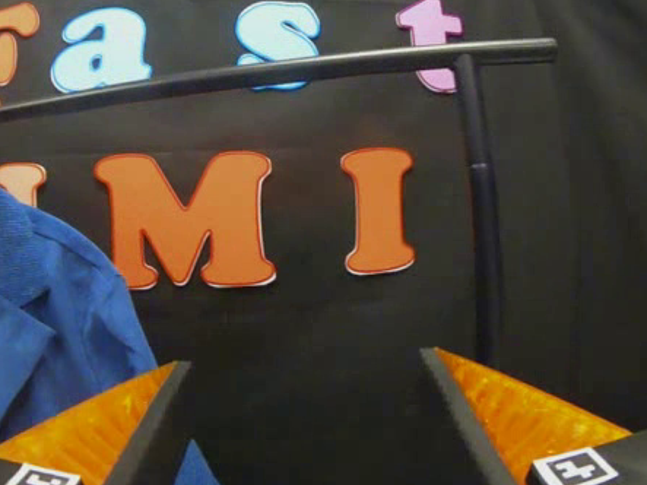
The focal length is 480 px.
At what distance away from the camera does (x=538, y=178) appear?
1147mm

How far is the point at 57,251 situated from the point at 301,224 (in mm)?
605

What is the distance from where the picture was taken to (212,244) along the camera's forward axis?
0.98m

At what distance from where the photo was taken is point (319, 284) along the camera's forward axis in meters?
1.03

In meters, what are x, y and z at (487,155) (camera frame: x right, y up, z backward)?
(0.113, 0.064, -0.302)

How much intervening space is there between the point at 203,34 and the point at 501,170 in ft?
2.72

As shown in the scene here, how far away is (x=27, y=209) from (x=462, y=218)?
3.056 feet

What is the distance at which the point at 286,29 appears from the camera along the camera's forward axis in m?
1.01

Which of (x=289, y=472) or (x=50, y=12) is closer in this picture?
(x=50, y=12)

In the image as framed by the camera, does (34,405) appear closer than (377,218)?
Yes

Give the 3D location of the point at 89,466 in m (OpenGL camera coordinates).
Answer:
(-0.059, -0.072, -0.101)

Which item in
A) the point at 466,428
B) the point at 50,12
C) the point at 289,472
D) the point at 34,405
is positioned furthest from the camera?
the point at 289,472

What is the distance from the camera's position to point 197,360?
3.289 ft

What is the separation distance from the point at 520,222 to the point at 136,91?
104.9cm

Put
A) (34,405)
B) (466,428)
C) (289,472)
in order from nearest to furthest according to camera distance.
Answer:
(466,428)
(34,405)
(289,472)

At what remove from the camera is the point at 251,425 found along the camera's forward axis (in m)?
1.05

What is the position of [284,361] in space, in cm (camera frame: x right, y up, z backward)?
(-8.5, -31.3, -104.1)

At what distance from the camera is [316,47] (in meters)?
1.02

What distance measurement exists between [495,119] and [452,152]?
172 millimetres

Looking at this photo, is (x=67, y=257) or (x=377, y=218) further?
(x=377, y=218)

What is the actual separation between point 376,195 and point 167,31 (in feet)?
2.17

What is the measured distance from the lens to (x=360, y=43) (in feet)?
3.43

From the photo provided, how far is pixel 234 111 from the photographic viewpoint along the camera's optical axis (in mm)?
977
